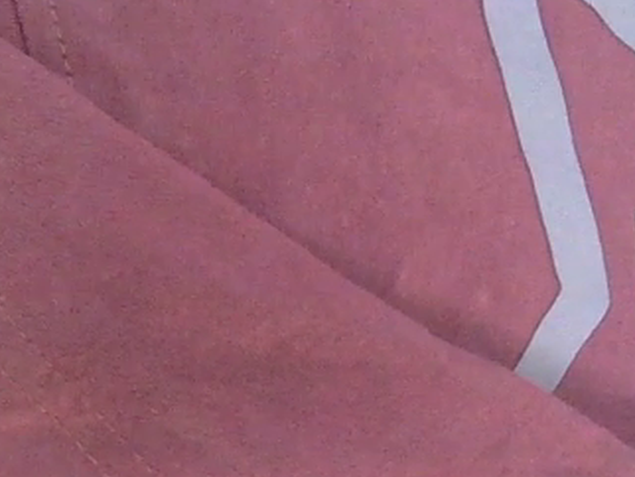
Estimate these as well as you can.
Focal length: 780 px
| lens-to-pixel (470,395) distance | 14 centimeters |
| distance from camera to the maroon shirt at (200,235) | 13 centimeters |
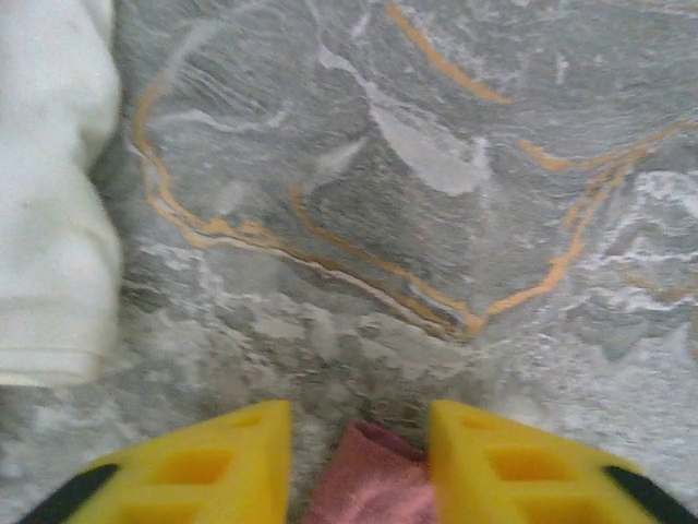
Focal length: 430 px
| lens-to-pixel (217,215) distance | 9 centimeters |
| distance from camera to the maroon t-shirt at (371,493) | 9 centimeters |
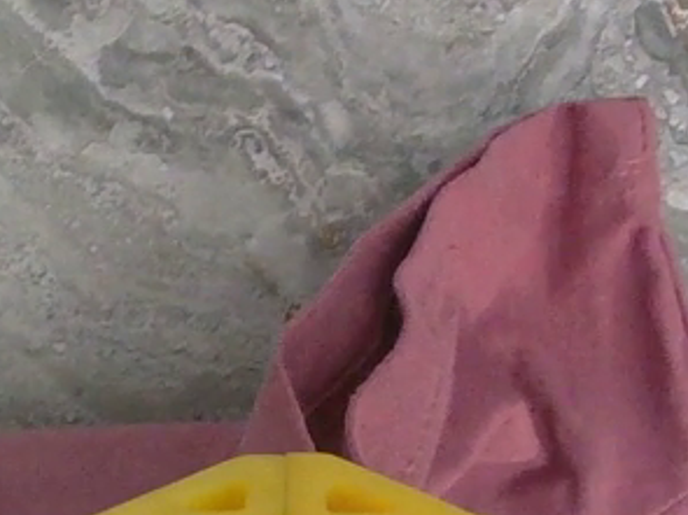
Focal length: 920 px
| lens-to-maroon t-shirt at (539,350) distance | 20 centimeters |
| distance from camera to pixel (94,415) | 19 centimeters |
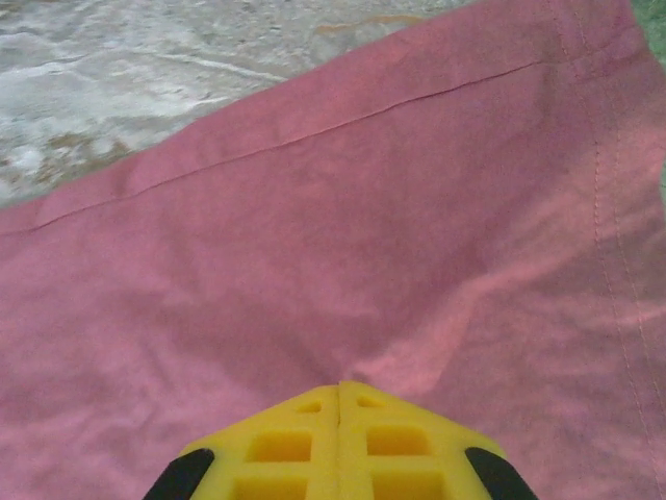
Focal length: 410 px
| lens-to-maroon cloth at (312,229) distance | 15 centimeters |
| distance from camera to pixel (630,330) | 13 centimeters |
